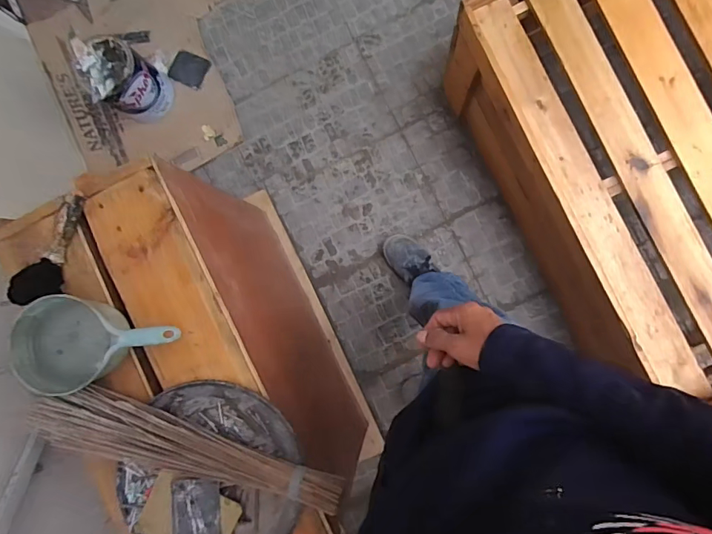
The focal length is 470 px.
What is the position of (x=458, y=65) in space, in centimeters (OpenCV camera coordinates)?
(24.5, -47.8, 109.9)

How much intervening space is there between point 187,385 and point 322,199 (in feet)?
2.426

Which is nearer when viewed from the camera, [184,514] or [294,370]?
[184,514]

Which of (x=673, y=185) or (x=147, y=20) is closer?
(x=673, y=185)

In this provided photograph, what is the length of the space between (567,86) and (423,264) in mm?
532

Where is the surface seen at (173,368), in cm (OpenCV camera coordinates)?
(-28.8, 16.0, 75.9)

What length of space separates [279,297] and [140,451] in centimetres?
44.5

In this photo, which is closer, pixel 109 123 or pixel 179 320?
pixel 179 320

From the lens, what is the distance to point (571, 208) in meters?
0.897

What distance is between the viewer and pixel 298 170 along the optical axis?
137.8 cm

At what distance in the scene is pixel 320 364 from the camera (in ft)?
3.683

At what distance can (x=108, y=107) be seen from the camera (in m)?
1.410

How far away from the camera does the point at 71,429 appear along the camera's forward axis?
0.690 m

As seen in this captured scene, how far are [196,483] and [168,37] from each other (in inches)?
49.47

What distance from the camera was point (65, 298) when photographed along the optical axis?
706mm

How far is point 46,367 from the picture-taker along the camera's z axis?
2.373 ft

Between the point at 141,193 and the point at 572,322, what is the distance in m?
1.039

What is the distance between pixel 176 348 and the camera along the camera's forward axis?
29.82 inches

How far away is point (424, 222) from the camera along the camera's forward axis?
133.0 cm

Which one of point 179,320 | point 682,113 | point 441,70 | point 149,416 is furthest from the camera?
point 441,70

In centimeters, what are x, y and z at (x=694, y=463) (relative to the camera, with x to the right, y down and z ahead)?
(22.9, 13.3, 30.4)

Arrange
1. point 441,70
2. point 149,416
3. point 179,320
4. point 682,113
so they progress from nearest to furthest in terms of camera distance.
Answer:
point 149,416 → point 179,320 → point 682,113 → point 441,70

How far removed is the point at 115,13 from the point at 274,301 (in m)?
1.047
